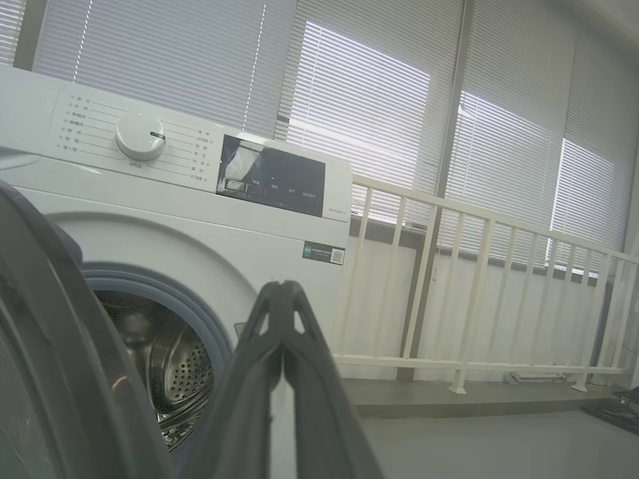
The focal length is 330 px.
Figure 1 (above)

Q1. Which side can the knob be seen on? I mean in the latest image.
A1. Left.

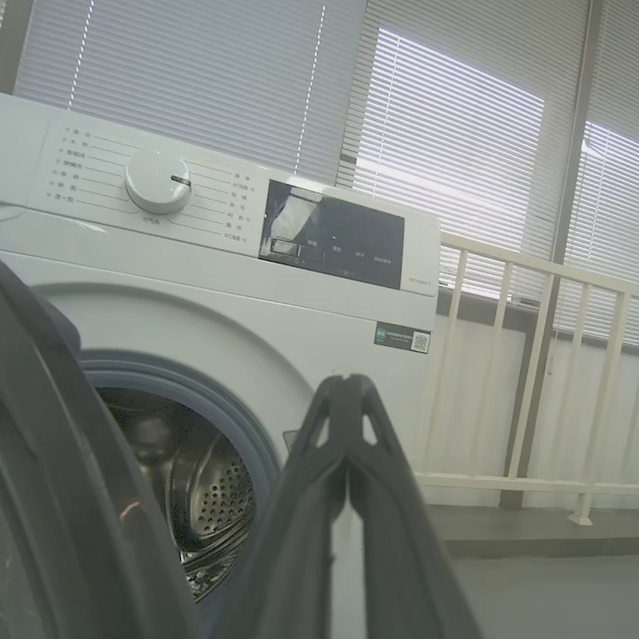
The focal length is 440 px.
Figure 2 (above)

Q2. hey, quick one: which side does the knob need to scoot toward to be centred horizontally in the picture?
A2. Right.

